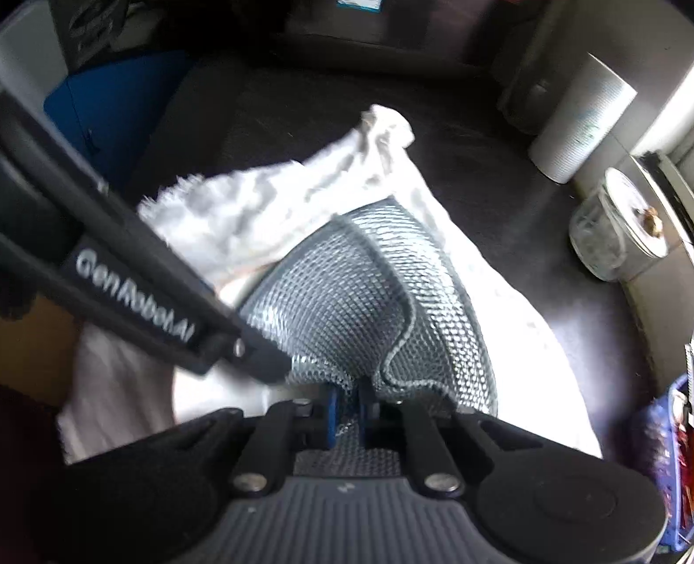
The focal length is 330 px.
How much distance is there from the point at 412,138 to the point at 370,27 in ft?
0.50

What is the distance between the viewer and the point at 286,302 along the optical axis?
0.13m

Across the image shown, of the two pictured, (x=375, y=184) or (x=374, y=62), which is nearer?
(x=375, y=184)

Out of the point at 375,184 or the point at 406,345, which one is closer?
the point at 406,345

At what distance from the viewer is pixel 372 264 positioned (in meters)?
0.12

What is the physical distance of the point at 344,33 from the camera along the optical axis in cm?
29.6

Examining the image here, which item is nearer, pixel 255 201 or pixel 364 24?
pixel 255 201

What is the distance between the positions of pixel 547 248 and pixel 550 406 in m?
0.16

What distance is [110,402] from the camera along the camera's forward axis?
14.4cm

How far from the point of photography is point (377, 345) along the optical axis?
12.2cm

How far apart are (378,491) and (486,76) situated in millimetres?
526

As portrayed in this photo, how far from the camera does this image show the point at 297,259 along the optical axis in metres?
0.13

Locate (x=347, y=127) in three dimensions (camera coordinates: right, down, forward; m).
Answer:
(0.000, -0.155, 0.302)

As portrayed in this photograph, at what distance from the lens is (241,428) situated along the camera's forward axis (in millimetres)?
76

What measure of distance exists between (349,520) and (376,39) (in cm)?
42.1

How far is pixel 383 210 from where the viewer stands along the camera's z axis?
130 mm

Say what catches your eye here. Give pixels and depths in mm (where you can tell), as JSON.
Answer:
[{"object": "blue board", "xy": [109, 116]}, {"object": "paper towel roll", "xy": [576, 125], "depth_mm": 284}, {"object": "mesh cloth", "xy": [360, 296]}, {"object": "jar", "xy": [620, 235], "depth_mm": 226}, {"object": "bowl", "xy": [215, 389]}]

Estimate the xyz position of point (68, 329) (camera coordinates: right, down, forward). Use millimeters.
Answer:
(-184, 28, 157)
